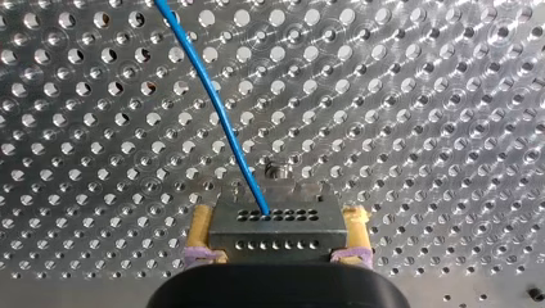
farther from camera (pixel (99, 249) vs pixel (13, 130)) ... pixel (99, 249)
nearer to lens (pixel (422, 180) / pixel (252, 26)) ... pixel (252, 26)
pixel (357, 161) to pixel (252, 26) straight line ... 12 cm
